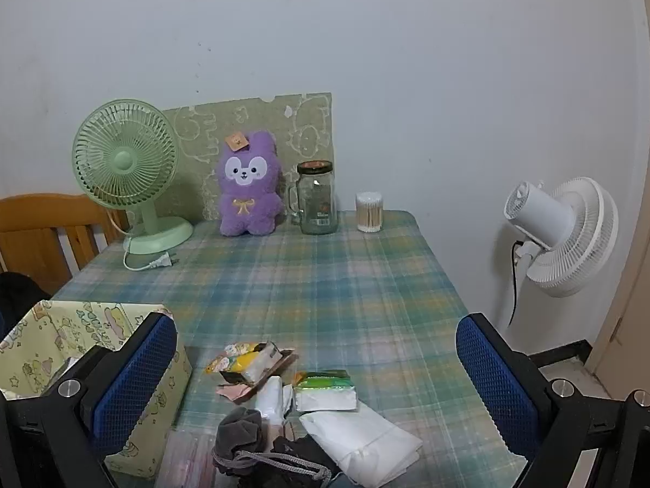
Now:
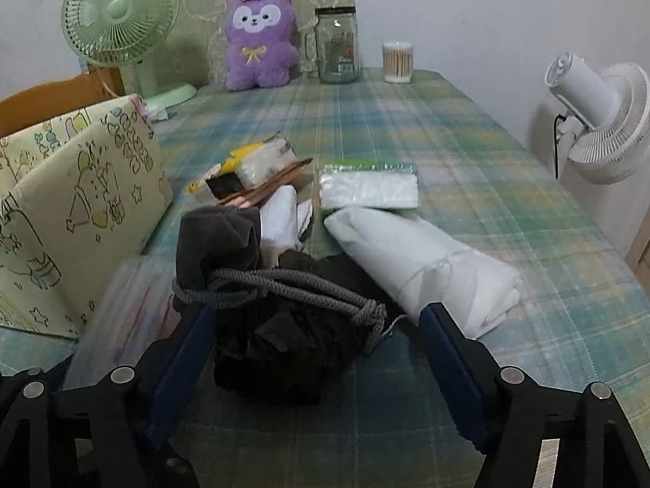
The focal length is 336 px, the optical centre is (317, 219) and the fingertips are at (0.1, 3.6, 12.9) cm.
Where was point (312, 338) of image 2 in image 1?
[291, 487]
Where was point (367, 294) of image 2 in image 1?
[322, 462]
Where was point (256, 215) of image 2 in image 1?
[258, 415]
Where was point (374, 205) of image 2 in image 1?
[329, 409]
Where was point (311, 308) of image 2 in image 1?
[290, 473]
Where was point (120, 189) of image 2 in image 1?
[162, 384]
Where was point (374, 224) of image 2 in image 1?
[327, 425]
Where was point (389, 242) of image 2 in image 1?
[334, 436]
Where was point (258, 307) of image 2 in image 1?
[262, 469]
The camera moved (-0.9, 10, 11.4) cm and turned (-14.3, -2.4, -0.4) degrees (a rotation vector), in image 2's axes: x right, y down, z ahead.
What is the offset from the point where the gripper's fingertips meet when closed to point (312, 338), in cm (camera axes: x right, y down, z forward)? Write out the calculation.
Same point in image 1: (291, 487)
Lens distortion: too large to triangulate
Depth by eye: about 11.8 cm
Right of the camera = (x - centre x) * depth / focal length = (312 - 317) * 11.8 / 336 = -0.2 cm
Down from the camera = (y - centre y) * depth / focal length = (338 - 219) * 11.8 / 336 = 4.2 cm
Offset = (right, down, depth) - fingertips = (-0.2, 4.2, 11.8) - (0.1, 3.6, 12.9) = (-0.3, 0.6, -1.1) cm
Would closing now pinch that exact spot? yes
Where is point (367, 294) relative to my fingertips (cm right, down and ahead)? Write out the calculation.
Same point in image 1: (322, 462)
Lens distortion: too large to triangulate
Depth by eye: about 14.2 cm
Right of the camera = (x - centre x) * depth / focal length = (367 - 317) * 14.2 / 336 = 2.1 cm
Down from the camera = (y - centre y) * depth / focal length = (294 - 219) * 14.2 / 336 = 3.2 cm
Offset = (right, down, depth) - fingertips = (2.1, 3.2, 14.2) - (0.1, 3.6, 12.9) = (2.0, -0.4, 1.3) cm
Would closing now pinch that exact spot? maybe
